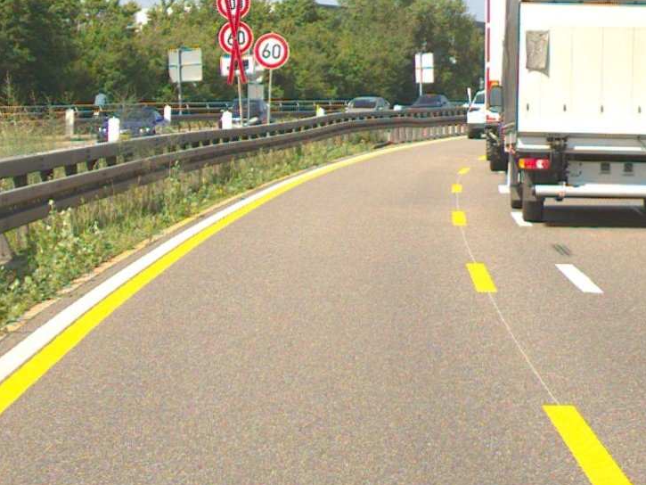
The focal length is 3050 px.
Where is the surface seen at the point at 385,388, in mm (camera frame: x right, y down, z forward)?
(316, 730, 15469)

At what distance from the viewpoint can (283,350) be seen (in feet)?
57.8

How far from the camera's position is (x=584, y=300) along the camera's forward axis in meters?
21.9

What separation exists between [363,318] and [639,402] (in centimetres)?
506

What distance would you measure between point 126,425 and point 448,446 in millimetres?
1534

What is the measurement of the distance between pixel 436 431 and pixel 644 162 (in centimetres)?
2036

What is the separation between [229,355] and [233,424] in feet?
11.8

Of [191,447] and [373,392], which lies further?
[373,392]

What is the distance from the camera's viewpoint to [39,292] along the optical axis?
2092 centimetres

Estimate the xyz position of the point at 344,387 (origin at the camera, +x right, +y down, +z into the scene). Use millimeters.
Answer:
(107, 732, 15563)

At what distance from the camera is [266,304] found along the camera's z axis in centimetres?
2115

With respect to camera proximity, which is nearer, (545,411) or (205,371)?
(545,411)

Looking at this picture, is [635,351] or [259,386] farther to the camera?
[635,351]

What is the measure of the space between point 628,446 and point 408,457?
113 centimetres

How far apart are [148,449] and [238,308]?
7.79m

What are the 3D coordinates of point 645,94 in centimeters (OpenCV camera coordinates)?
(350, -160, 3312)

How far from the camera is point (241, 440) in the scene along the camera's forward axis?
43.2 ft

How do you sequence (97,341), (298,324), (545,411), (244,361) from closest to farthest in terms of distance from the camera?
(545,411) < (244,361) < (97,341) < (298,324)

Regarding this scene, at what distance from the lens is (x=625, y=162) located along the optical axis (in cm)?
3362

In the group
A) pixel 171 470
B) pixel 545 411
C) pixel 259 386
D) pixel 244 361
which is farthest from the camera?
pixel 244 361

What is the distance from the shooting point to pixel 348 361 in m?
17.0

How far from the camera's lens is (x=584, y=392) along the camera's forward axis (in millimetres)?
15360

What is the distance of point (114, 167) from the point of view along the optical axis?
109 ft
